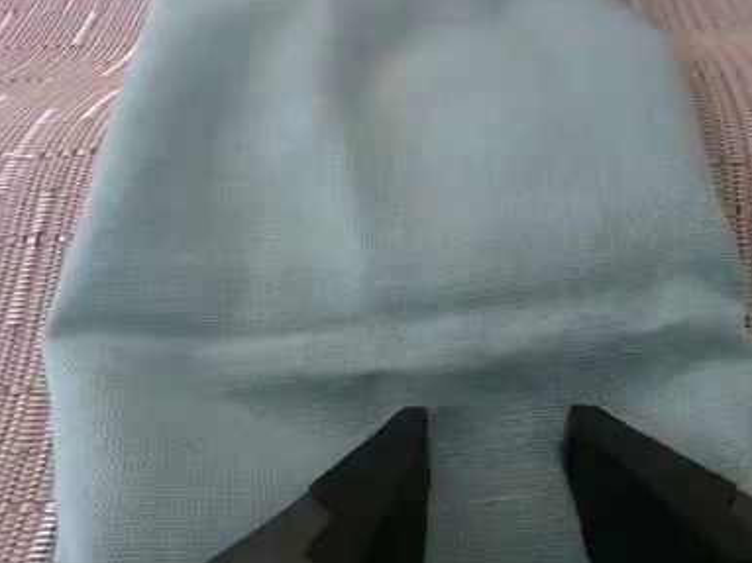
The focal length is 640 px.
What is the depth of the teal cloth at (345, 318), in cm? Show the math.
Actual size: about 12.9 cm
Edges: (52, 318), (743, 318)
Apparent size = 743 - 52 = 691 px
Distance from the camera = focal length * actual size / apparent size = 640 * 12.9 / 691 = 11.9 cm
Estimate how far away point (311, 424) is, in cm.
11.3
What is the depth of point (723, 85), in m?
0.155
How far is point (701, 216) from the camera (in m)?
0.124
